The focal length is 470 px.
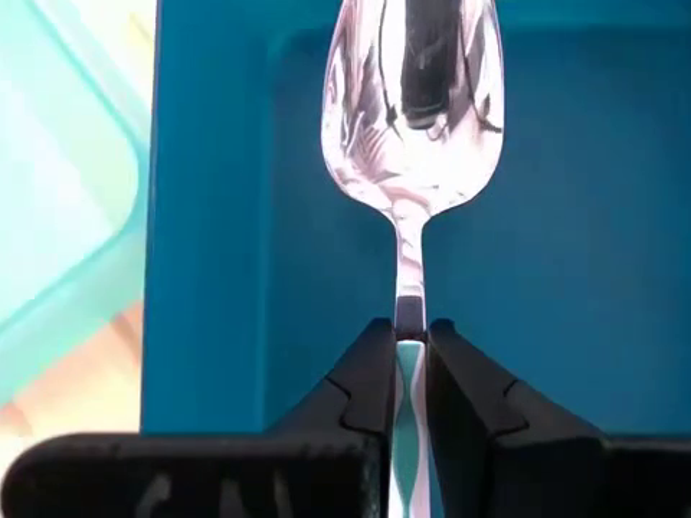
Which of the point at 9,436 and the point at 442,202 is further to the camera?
the point at 9,436

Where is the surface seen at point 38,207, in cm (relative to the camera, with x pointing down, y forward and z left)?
(-2.0, 18.4, 11.9)

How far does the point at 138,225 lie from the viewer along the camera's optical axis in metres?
0.179

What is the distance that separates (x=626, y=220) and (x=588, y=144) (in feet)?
0.099

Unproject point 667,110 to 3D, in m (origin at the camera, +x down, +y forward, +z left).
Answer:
(-0.052, 0.159, -0.113)

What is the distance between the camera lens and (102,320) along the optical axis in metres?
0.179

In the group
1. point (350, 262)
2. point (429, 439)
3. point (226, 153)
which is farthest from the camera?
point (350, 262)

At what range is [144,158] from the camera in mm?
180

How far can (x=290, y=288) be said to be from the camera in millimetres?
170

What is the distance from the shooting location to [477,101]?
10.4 centimetres

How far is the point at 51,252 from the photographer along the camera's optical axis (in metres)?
0.182

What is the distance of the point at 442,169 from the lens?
0.105 metres

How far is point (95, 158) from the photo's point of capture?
7.16 inches

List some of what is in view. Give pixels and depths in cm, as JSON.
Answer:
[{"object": "spoon", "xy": [409, 100], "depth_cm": 10.4}]

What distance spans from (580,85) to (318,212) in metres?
0.103

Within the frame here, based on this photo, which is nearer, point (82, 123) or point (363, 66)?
point (363, 66)

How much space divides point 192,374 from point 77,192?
9.8 cm

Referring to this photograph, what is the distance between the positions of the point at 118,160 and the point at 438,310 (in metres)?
0.133
